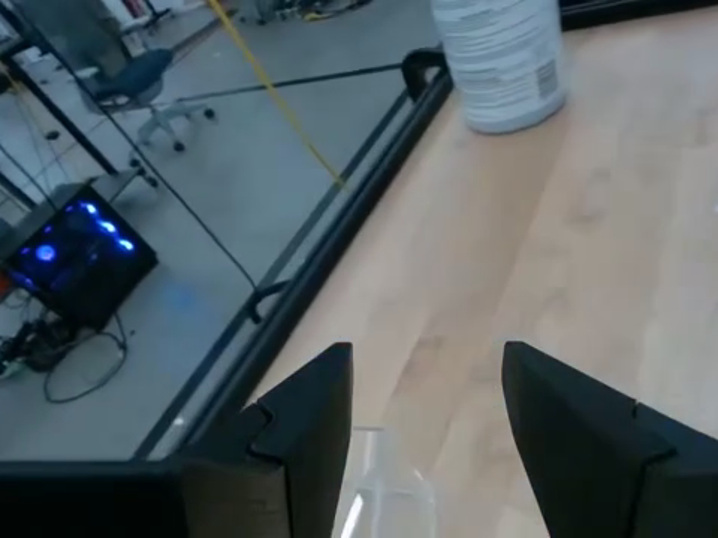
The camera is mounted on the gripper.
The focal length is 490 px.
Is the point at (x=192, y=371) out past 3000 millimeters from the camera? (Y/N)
N
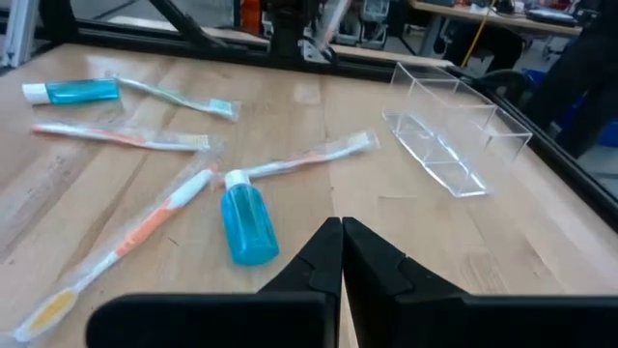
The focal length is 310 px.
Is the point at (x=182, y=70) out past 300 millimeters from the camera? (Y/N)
Y
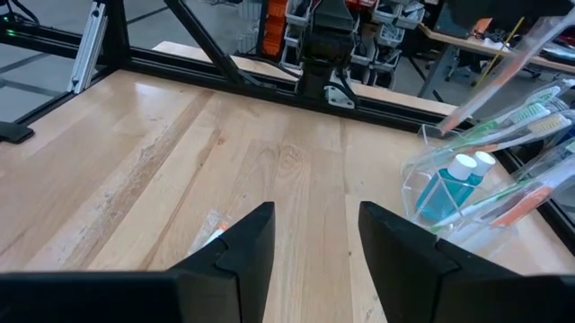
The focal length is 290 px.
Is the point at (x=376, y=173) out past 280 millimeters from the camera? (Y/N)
Y
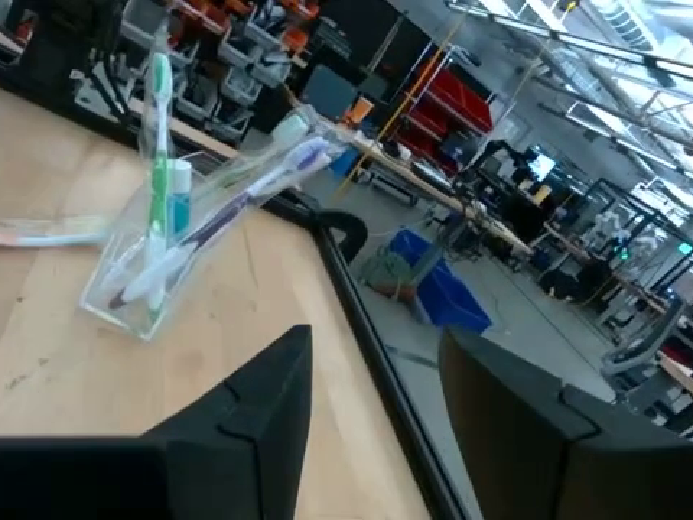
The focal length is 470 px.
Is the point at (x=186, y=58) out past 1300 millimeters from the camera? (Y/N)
Y
